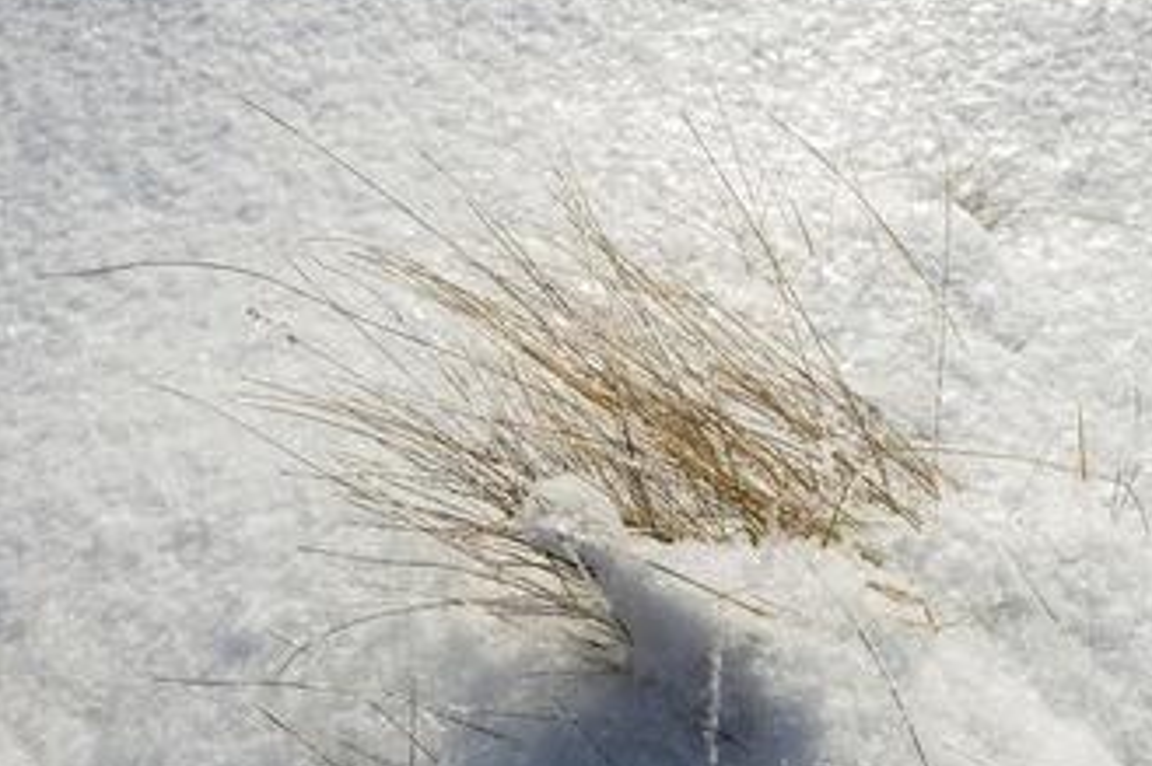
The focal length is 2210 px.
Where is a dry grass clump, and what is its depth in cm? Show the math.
Location: (600, 407)
Edge pixels: (271, 393), (929, 449)
Apparent size = sqrt((929 - 271)^2 + (449 - 393)^2) = 660 px
Physical size ≈ 30.0 cm
Depth = focal length * physical size / apparent size = 2210 * 30.0 / 660 = 100.5 cm
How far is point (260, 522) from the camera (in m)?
1.027
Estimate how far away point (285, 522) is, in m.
1.026
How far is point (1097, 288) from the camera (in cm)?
110.1
